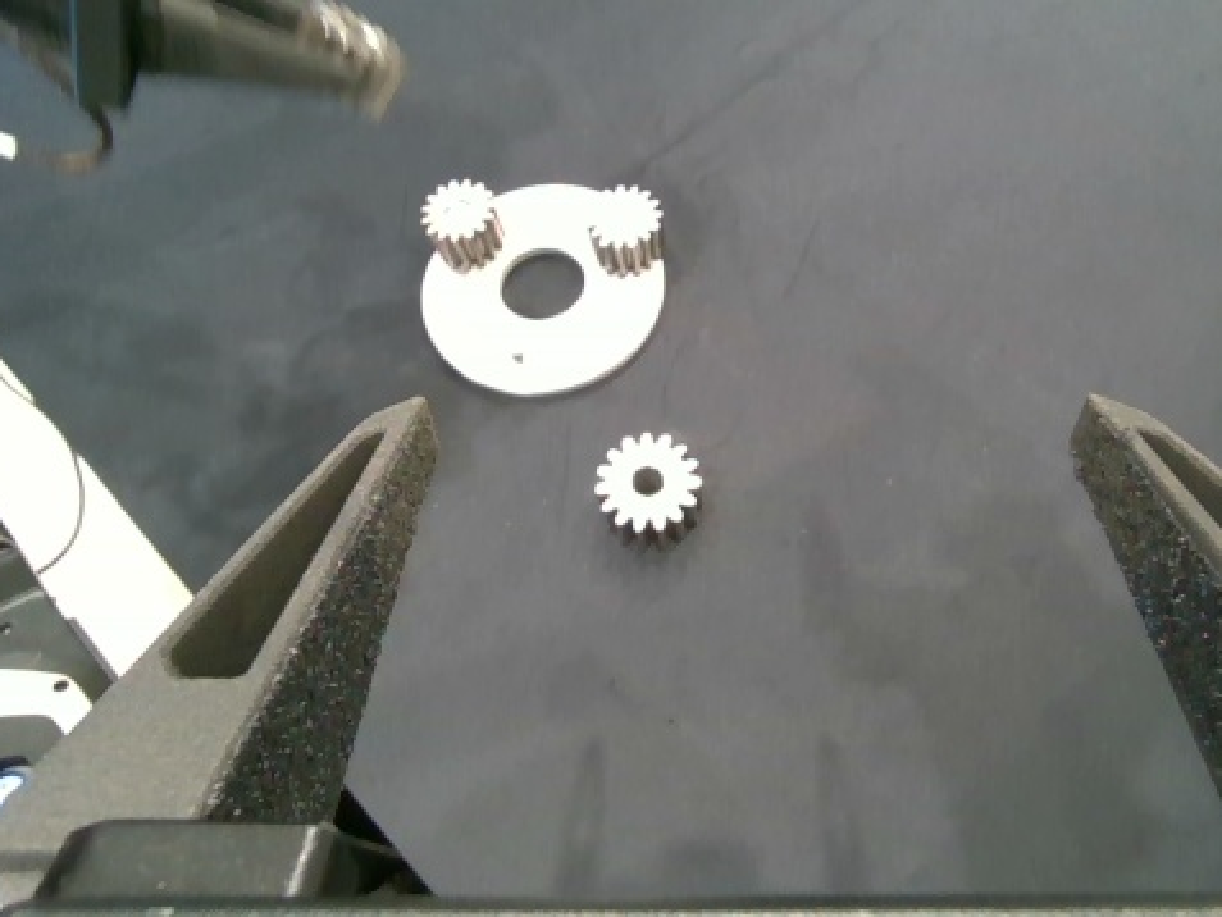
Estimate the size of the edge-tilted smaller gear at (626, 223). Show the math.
Actual size ≈ 4.5 cm
Endpoints: (626, 188), (626, 272)
Size in pixels = 272 − 188 = 84 px
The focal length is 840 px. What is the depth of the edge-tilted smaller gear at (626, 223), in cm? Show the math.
Depth = focal length × actual size / size in pixels = 840 × 4.5 / 84 = 45.0 cm
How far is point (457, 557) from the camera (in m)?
0.422
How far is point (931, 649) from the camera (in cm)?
39.2
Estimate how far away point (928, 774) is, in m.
0.372
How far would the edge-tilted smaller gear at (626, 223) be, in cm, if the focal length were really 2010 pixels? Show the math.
Depth = focal length × actual size / size in pixels = 2010 × 4.5 / 84 = 107.7 cm
